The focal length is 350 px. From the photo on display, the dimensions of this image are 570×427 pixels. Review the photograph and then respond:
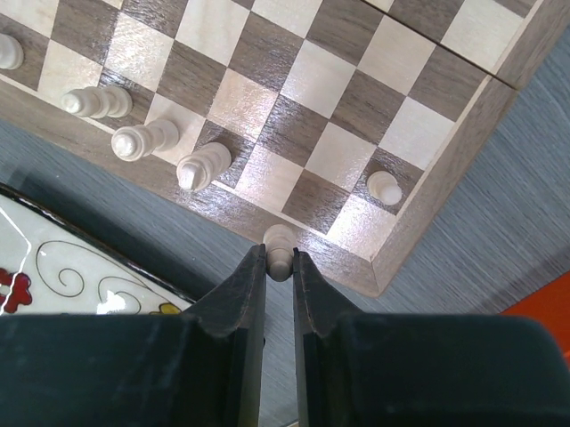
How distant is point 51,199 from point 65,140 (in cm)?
6.1

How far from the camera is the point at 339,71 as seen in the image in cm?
18.2

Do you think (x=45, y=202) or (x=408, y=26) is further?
(x=45, y=202)

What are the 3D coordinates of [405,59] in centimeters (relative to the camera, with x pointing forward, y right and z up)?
(17.8, 6.1, 7.9)

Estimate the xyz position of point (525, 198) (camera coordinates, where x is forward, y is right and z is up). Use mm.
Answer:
(223, 154, 9)

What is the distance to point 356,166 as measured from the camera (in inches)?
7.76

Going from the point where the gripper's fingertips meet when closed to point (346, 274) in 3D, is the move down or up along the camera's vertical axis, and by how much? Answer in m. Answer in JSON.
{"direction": "down", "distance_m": 0.020}

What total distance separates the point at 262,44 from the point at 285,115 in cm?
3.8

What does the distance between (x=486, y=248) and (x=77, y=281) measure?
0.285 meters

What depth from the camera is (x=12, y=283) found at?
0.246 meters

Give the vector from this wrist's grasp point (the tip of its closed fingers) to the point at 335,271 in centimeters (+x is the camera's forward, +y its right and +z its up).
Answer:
(6.9, 3.3, -1.9)

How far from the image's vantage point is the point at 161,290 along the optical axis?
233mm

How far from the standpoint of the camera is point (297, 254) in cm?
13.4

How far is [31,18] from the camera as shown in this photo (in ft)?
0.595

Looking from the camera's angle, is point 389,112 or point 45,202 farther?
point 45,202

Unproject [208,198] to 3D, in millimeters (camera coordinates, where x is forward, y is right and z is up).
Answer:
(208, -46, 9)

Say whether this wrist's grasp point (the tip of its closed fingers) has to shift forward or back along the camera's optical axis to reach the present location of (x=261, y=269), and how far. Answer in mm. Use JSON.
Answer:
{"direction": "back", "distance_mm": 35}

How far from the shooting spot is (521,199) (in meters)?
0.223

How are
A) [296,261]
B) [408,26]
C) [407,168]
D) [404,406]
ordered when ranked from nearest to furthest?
1. [404,406]
2. [296,261]
3. [408,26]
4. [407,168]

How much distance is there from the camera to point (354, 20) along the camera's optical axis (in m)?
0.174

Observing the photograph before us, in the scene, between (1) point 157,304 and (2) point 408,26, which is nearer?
(2) point 408,26

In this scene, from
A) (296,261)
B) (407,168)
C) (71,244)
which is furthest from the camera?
(71,244)

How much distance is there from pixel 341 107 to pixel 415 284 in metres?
0.137

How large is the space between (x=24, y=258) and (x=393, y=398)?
28.4cm

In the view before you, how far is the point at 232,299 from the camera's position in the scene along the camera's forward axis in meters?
0.089

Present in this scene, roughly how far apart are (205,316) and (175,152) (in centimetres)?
14.4

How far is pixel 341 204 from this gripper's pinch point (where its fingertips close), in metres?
0.069
